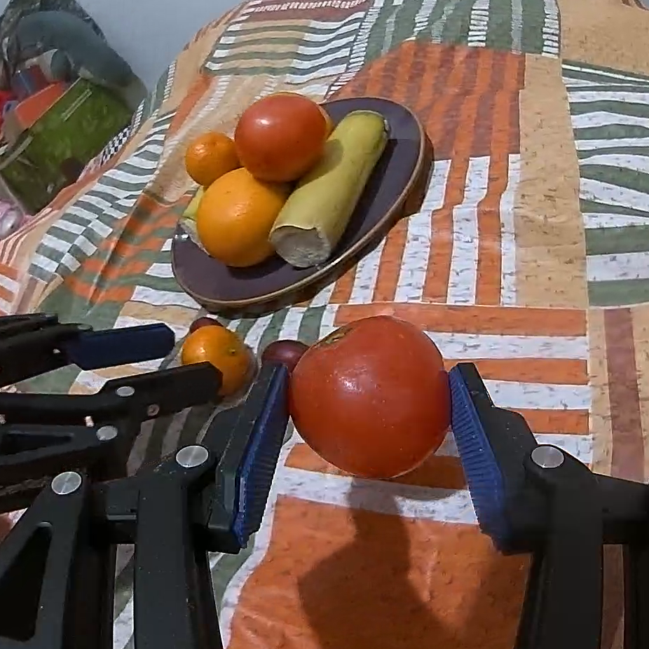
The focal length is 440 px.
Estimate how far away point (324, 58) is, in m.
0.44
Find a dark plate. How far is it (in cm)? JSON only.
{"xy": [263, 287], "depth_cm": 23.8}
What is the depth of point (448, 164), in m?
0.25
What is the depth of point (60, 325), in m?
0.17
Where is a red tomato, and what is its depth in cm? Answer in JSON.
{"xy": [368, 392], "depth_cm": 10.4}
